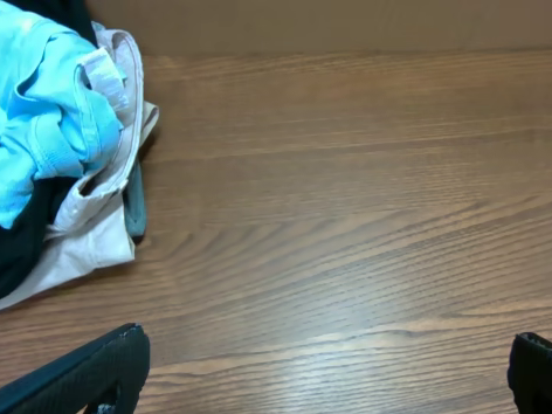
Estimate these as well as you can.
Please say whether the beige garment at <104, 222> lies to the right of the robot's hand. No.
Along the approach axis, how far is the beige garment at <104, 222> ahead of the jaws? Roughly 20.3 cm.
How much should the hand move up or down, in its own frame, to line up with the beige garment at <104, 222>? Down by 7.3 cm.
